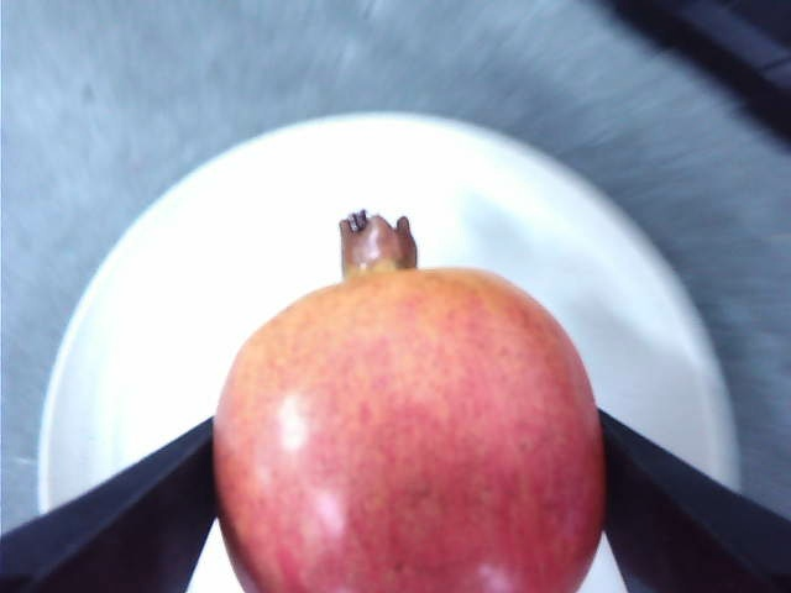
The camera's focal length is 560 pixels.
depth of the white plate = 188 millimetres
